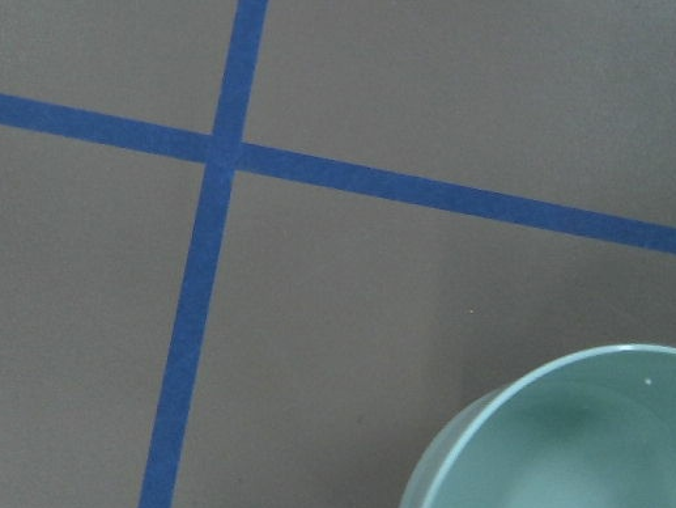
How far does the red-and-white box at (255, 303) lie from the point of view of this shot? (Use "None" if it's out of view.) None
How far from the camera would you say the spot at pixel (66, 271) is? 201mm
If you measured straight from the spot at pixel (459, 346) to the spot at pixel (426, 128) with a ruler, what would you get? 79mm
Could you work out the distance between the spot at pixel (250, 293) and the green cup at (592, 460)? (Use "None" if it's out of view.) 130mm
